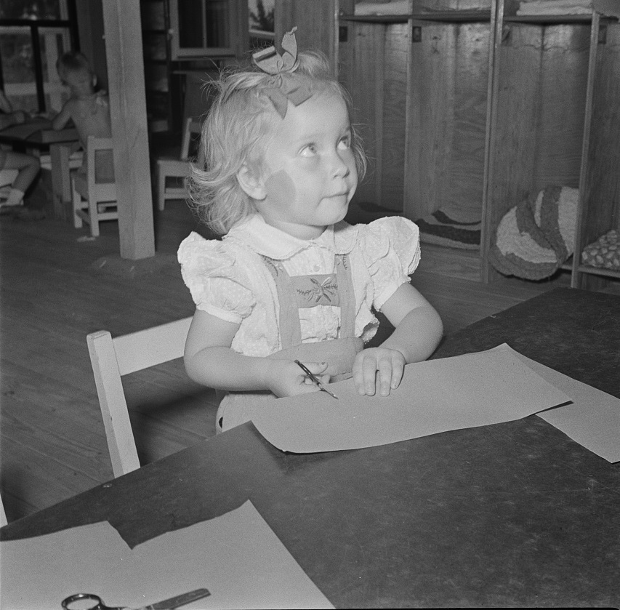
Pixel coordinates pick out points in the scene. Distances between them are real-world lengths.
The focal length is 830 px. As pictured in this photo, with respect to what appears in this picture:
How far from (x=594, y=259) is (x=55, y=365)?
242cm

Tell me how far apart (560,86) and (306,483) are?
148 inches

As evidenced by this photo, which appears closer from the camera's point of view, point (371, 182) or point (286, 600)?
point (286, 600)

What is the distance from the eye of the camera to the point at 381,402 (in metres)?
1.04

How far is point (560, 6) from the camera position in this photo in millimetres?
3748

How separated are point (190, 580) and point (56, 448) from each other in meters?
1.92

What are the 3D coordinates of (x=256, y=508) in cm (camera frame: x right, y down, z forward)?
(-5, 20, 82)

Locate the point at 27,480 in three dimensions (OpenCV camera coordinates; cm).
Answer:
(-79, 49, 231)

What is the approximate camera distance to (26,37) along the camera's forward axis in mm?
8922

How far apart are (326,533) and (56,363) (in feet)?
8.59

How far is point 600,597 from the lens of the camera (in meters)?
0.68

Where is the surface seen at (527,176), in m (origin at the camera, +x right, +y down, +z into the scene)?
(1.13, -0.67, 4.29)

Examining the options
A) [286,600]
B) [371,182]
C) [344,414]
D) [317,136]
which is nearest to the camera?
[286,600]

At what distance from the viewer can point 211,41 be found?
26.1ft

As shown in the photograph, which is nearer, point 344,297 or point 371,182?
point 344,297

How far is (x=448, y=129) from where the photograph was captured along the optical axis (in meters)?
4.76

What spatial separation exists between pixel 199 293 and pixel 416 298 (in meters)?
0.40

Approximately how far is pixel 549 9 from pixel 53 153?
3679 millimetres

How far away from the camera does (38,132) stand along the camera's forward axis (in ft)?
20.4

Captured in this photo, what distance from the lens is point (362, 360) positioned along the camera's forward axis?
3.58 ft

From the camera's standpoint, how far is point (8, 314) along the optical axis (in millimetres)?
3844

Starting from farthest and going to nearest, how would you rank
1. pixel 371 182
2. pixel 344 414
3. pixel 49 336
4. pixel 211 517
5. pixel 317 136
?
pixel 371 182 > pixel 49 336 > pixel 317 136 > pixel 344 414 > pixel 211 517

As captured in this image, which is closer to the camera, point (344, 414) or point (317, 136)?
point (344, 414)
